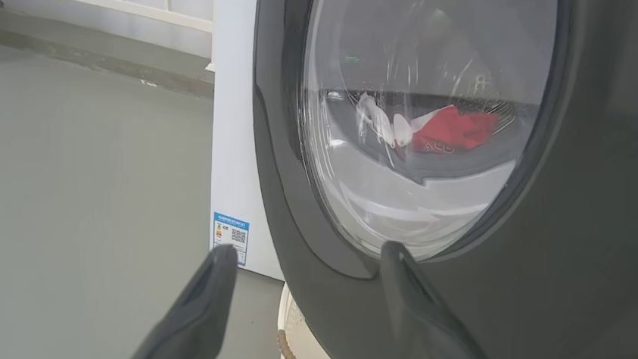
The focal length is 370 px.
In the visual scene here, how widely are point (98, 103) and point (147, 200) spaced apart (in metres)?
0.45

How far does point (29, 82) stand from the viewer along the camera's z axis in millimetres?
1092

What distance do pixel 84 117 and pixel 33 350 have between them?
0.69 metres

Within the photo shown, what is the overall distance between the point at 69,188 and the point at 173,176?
0.732ft

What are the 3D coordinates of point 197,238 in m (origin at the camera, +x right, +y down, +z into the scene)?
(-0.253, 0.124, 0.757)

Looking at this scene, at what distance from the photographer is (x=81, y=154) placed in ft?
2.89

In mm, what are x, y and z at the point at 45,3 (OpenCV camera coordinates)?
(-869, -561, 1182)

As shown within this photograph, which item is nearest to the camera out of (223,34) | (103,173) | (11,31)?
(223,34)

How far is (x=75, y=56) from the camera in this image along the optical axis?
3.760ft

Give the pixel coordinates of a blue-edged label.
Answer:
[230,237]

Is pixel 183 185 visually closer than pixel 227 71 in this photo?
No

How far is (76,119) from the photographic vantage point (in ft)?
3.25

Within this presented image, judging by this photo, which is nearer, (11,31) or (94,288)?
(94,288)

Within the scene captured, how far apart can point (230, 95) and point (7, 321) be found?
0.49m

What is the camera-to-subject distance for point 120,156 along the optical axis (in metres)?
0.91

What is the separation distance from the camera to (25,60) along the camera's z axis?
1189 millimetres

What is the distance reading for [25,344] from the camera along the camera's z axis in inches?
19.77

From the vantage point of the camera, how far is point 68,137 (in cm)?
92.1
